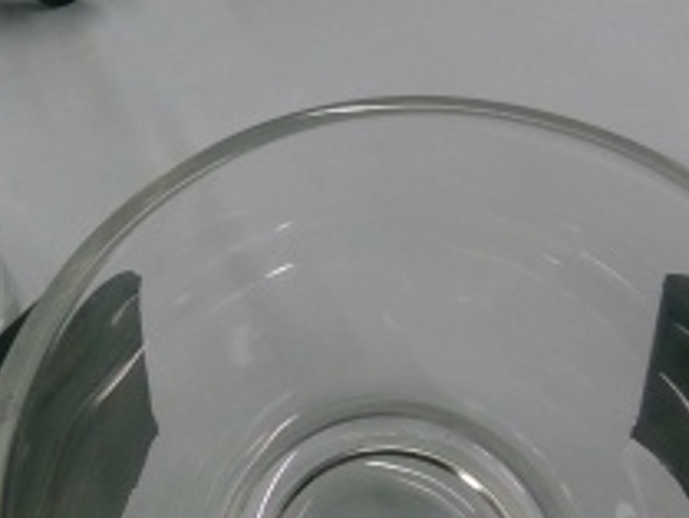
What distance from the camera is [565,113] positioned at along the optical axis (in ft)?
0.666

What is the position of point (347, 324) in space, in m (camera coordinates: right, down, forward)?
(0.001, 0.015, 0.160)

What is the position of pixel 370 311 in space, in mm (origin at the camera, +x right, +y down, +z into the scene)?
(6, 12, 161)

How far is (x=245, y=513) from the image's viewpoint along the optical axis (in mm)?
129

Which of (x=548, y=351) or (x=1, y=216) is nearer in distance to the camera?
(x=548, y=351)

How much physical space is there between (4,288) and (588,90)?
0.543 feet

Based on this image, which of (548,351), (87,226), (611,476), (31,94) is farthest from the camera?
(31,94)

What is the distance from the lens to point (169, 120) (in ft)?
0.667

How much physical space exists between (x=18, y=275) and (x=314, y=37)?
11.2 cm

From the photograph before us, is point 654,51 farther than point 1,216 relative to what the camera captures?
Yes

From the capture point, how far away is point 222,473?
13.4 cm

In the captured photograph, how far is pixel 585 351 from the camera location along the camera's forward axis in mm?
154

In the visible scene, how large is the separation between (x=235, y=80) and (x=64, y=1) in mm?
67

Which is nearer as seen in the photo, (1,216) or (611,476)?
(611,476)

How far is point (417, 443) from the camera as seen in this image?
140mm

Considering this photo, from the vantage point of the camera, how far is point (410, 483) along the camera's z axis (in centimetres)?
13.2

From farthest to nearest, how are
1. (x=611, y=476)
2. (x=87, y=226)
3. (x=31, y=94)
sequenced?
(x=31, y=94), (x=87, y=226), (x=611, y=476)

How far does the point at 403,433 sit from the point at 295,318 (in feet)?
0.115

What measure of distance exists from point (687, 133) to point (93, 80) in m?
0.171

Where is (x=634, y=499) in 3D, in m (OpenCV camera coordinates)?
(0.052, 0.043, 0.128)

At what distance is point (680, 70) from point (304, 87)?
11.1 cm

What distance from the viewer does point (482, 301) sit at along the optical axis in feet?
0.535

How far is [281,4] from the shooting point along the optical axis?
231 mm
